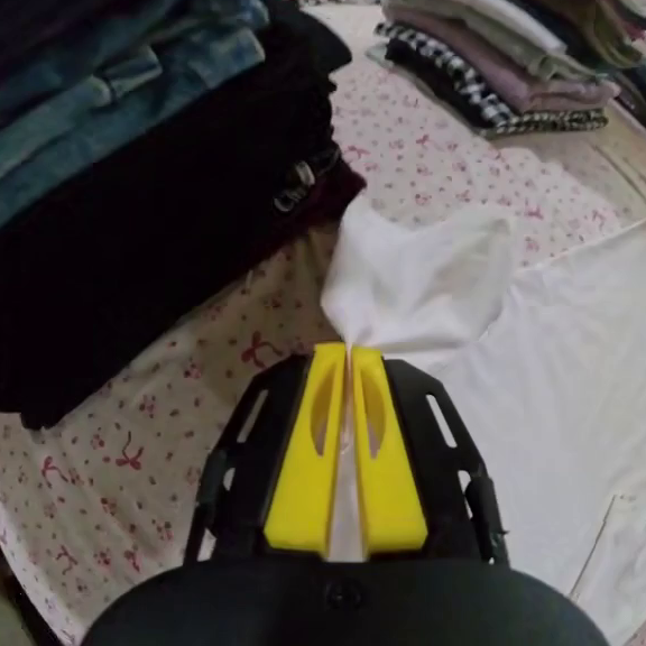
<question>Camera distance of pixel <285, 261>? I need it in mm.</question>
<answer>320 mm.</answer>
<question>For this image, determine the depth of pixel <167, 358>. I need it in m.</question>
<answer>0.289 m.</answer>
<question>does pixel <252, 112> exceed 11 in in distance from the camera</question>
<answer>No.</answer>
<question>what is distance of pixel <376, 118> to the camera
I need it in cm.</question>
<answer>41.2 cm.</answer>
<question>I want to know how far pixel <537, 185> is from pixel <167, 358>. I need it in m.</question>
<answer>0.522 m.</answer>
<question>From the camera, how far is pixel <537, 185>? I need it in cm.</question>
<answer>36.8 cm.</answer>
